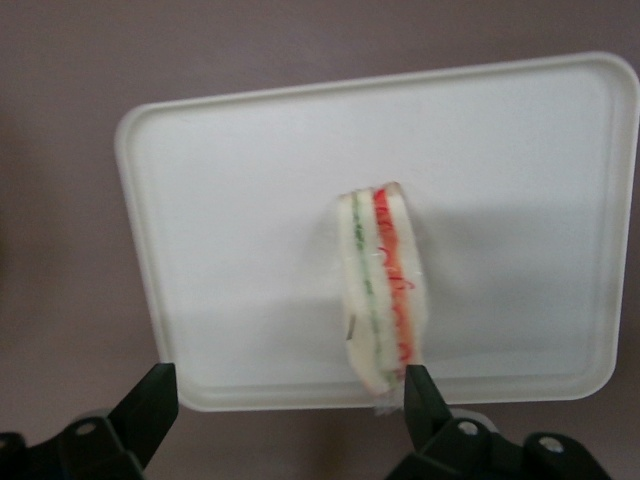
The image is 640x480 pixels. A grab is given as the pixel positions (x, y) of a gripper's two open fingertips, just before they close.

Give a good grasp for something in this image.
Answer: [[316, 325], [444, 342]]

